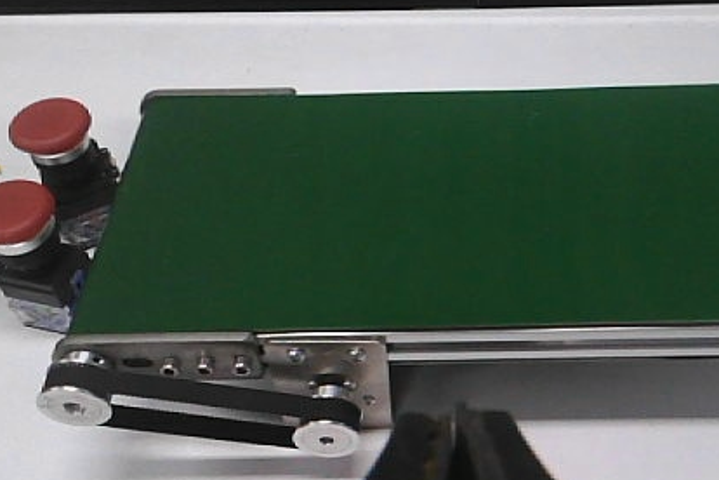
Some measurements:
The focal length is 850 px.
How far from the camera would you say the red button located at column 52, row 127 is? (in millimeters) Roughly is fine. 416 mm.
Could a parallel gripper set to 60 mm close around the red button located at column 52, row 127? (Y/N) Y.
